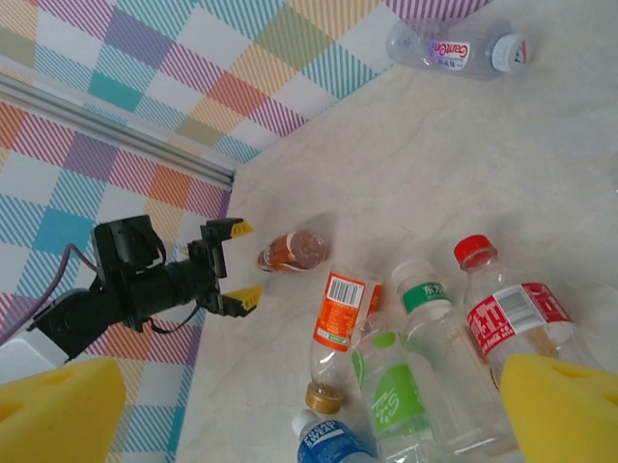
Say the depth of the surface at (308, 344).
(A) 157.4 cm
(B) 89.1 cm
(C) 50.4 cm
(C) 50.4 cm
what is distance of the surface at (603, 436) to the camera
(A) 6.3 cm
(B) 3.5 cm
(A) 6.3 cm
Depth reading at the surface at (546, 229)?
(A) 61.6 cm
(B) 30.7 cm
(B) 30.7 cm
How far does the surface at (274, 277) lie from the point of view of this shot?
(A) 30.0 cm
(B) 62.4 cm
(B) 62.4 cm
